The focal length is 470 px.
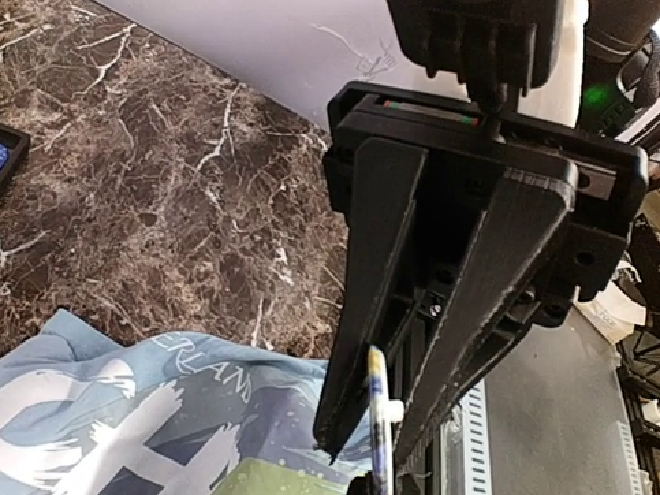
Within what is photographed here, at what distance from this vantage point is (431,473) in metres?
0.39

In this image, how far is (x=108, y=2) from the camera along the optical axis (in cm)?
59.5

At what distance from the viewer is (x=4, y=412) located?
20.2 centimetres

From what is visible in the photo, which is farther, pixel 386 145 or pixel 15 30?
pixel 15 30

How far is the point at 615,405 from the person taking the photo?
64.9 cm

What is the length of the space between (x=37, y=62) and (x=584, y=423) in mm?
832

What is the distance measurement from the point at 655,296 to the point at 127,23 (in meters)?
3.79

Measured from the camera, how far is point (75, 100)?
0.42m

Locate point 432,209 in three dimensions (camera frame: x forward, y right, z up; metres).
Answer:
(0.127, 0.028, 0.010)

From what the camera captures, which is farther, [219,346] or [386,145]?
[219,346]

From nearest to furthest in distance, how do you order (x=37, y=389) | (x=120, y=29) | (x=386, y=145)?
(x=386, y=145)
(x=37, y=389)
(x=120, y=29)

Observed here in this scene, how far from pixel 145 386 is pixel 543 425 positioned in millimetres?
481

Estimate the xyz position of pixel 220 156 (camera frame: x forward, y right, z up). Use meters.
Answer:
(0.494, -0.119, 0.098)

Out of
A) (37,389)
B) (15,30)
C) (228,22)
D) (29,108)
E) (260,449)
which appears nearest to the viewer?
(260,449)

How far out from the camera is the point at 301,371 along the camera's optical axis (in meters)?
0.24

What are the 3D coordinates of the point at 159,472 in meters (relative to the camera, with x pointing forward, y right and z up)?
(0.240, -0.101, -0.129)

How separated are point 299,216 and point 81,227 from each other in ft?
0.77

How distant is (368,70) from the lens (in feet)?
2.08

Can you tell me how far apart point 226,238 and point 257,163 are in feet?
0.41

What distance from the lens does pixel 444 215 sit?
0.415ft

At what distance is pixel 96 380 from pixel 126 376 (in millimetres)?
18

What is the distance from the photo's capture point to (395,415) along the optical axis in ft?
0.32

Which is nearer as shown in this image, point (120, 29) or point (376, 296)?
point (376, 296)
